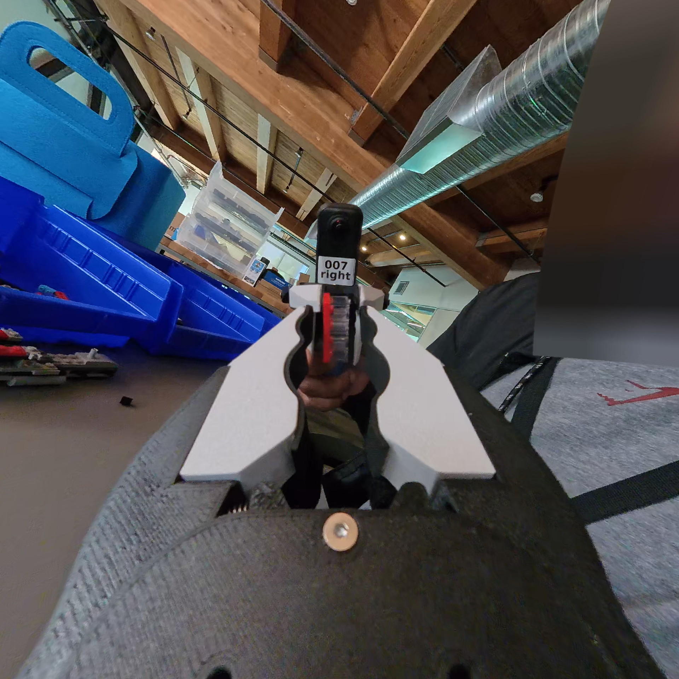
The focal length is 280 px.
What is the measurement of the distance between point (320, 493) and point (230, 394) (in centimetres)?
26.2

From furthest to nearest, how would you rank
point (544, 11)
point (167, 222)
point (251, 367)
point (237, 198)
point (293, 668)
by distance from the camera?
point (544, 11)
point (237, 198)
point (167, 222)
point (251, 367)
point (293, 668)

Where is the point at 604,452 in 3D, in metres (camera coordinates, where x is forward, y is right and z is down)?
(0.194, 0.180, 0.077)

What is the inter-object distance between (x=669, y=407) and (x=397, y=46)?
11.857ft

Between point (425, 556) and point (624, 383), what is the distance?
0.25 meters

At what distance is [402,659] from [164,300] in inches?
16.05

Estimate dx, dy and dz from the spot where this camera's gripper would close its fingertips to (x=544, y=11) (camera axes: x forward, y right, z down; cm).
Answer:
(172.2, 134.6, -214.3)

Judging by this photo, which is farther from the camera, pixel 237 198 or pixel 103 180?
pixel 237 198

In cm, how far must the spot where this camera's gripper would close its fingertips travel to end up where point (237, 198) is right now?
183.8

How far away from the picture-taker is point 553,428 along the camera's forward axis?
0.724 ft

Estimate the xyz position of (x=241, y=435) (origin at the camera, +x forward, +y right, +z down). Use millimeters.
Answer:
(72, -25, 24)

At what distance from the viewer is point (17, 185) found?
1.294 feet

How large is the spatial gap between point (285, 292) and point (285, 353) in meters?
0.14

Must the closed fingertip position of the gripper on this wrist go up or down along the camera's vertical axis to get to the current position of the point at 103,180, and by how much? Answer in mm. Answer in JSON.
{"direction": "up", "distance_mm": 260}

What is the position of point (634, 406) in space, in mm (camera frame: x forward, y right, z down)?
(192, 199, 45)

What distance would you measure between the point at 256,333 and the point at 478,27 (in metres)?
3.05

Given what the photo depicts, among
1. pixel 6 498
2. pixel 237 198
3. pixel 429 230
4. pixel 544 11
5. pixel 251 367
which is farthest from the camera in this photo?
pixel 429 230

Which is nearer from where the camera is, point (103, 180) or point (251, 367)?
point (251, 367)

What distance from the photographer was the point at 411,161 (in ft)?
7.36

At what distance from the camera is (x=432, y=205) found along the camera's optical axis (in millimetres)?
3982

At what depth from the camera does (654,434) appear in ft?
0.59

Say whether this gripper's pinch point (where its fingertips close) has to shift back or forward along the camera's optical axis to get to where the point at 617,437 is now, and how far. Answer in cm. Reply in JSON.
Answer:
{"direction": "forward", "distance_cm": 4.0}

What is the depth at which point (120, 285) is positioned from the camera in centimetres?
37.1

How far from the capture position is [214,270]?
158.6 cm

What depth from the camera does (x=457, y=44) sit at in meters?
2.30

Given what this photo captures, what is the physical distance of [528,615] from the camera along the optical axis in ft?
0.14

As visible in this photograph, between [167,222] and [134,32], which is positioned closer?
[167,222]
